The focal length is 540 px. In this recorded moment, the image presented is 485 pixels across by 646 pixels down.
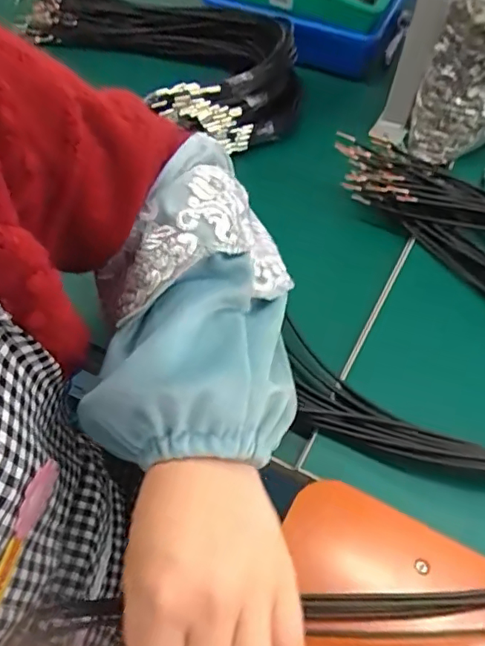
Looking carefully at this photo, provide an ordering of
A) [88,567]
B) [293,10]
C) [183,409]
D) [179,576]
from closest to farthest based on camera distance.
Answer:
[179,576]
[183,409]
[88,567]
[293,10]

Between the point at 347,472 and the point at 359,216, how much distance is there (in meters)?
0.297

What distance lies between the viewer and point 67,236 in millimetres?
305

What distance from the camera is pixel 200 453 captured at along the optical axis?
26.5 centimetres

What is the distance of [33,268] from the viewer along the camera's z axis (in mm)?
243

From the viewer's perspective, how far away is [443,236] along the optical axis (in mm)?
524

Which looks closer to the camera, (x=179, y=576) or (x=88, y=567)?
(x=179, y=576)

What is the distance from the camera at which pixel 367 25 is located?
2.193ft

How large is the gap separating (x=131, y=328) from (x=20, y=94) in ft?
0.430

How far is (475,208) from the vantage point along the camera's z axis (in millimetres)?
528

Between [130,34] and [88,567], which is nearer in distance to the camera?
[88,567]

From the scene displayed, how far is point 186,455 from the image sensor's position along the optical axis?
265 mm

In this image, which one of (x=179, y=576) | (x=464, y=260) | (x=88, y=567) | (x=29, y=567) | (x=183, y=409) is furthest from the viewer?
(x=464, y=260)

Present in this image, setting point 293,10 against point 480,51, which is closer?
point 480,51

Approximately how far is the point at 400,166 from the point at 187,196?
11.75 inches

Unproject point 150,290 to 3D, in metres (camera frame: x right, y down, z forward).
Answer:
(-0.053, -0.019, 0.307)

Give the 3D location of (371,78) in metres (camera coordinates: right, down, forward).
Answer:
(0.173, -0.327, 0.718)

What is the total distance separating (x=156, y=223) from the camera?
32.3cm

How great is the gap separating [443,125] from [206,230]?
403 mm

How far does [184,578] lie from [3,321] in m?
0.137

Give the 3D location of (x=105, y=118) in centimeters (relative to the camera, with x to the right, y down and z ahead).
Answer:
(-7.4, -11.0, 28.7)

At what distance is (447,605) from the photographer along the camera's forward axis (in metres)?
0.309
